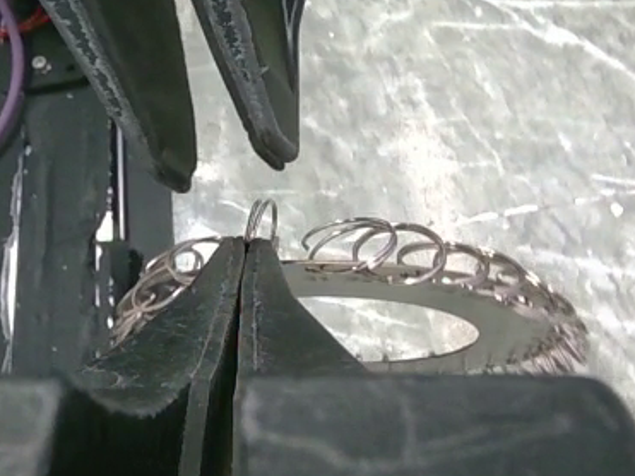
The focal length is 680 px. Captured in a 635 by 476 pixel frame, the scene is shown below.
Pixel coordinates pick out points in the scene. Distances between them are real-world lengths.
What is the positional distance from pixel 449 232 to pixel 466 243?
0.012 meters

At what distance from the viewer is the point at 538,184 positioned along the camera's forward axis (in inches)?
15.65

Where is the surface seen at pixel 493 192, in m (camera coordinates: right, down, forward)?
(0.102, -0.027, 0.399)

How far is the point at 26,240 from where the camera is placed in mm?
414

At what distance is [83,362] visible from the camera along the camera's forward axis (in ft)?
1.263

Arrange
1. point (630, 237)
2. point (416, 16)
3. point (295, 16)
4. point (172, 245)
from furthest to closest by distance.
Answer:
point (416, 16), point (172, 245), point (630, 237), point (295, 16)

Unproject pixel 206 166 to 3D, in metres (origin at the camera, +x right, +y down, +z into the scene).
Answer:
(-0.071, -0.045, 0.425)

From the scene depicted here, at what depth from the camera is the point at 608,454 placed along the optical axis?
0.034 metres

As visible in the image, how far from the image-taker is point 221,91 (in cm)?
44.4

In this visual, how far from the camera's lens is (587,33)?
431 millimetres

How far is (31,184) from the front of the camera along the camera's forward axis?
428 millimetres

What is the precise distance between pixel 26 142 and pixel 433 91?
0.273 meters

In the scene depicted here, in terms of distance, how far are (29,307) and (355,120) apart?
0.230m

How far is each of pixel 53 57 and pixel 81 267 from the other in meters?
0.161

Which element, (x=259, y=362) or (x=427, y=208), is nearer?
(x=259, y=362)

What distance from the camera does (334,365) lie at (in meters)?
0.082

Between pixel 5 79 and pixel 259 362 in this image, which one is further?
pixel 5 79

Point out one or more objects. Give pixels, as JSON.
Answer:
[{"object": "keyring", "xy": [462, 336]}]
